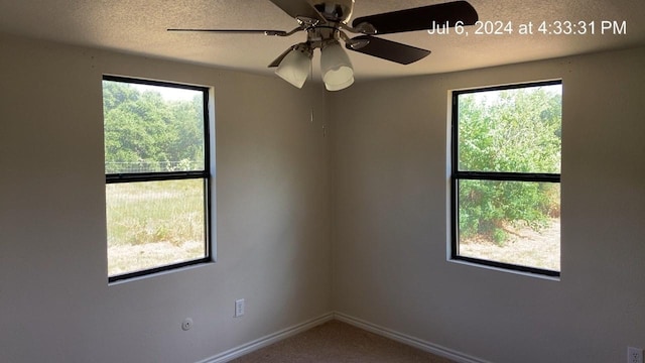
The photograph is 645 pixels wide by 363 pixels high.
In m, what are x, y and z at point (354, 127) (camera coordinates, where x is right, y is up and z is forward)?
(0.28, 0.48, 4.06)

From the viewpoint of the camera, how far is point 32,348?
2535mm

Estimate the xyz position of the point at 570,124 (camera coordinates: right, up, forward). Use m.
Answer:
(1.58, 0.36, 2.89)

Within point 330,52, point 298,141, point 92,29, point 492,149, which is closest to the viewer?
point 330,52

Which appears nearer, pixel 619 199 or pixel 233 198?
pixel 619 199

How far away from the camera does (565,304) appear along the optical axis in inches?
115

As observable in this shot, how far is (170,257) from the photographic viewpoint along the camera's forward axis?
10.6ft

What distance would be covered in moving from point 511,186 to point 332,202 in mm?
1646

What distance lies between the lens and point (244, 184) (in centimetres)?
356

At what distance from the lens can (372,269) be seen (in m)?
4.00

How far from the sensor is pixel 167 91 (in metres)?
3.13

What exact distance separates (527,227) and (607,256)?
0.51 metres

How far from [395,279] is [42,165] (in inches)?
106

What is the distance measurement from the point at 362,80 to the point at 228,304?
6.91ft

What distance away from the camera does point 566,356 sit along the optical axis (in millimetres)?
2936

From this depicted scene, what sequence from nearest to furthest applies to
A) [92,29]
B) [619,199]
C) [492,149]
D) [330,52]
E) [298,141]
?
[330,52], [92,29], [619,199], [492,149], [298,141]

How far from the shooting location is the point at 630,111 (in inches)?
105

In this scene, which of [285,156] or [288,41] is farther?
[285,156]

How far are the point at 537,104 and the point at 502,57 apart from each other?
1.46 ft

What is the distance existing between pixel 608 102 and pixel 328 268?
2.62m

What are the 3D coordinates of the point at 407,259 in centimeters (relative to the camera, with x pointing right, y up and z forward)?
(70, -64, 375)

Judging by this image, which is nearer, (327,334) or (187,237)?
(187,237)

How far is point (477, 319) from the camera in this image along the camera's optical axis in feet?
11.0
